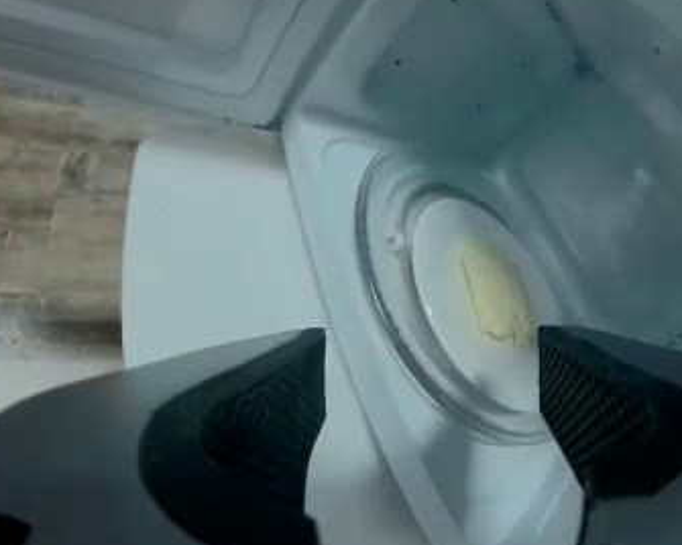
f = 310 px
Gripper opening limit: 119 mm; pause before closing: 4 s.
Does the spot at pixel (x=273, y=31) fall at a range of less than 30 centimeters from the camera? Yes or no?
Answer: Yes.
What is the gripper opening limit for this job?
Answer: The gripper opening limit is 119 mm.
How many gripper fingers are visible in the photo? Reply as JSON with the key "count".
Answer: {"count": 2}
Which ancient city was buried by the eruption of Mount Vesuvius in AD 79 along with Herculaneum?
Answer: Pompeii
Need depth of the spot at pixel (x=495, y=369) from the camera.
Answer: The camera is 17.1 centimeters from the spot at pixel (x=495, y=369).
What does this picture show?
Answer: A gripper is reaching toward an open microwave that holds a white plate with a pale yellow item on it.
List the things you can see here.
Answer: An open microwave, a glass turntable, a white plate, a pale yellow item, two dark gripper tips, a white surface and a wood-look floor.
